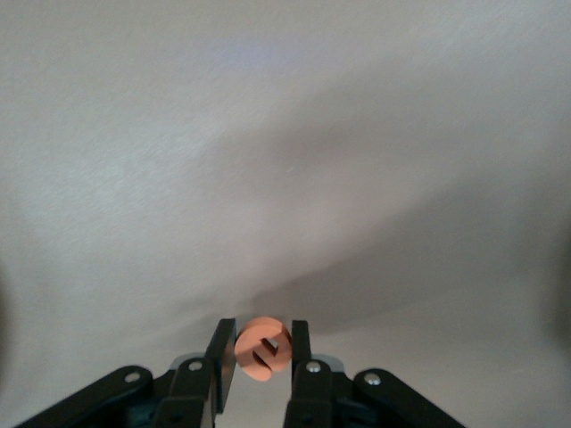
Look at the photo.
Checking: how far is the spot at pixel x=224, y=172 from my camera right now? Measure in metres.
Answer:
roughly 0.164 meters
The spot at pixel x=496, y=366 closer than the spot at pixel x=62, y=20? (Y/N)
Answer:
N
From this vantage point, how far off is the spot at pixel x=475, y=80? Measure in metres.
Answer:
roughly 0.156 meters
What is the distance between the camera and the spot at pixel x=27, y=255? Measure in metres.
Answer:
roughly 0.173 meters
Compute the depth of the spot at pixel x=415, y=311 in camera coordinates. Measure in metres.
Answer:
roughly 0.177 meters
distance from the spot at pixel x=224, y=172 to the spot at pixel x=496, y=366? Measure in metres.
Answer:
roughly 0.175 meters
